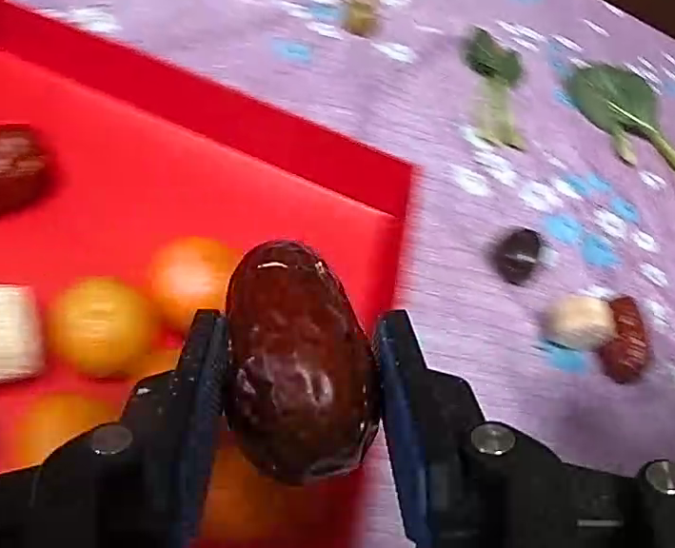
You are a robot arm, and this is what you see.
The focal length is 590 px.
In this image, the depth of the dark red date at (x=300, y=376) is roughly 11 centimetres.
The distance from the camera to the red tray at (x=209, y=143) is 27 centimetres.
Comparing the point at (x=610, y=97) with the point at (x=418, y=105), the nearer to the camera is the point at (x=418, y=105).
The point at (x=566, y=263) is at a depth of 31 centimetres.
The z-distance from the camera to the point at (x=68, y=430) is 14 centimetres.
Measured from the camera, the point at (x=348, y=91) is 34 centimetres away.
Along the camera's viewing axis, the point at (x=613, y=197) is 36 centimetres out.
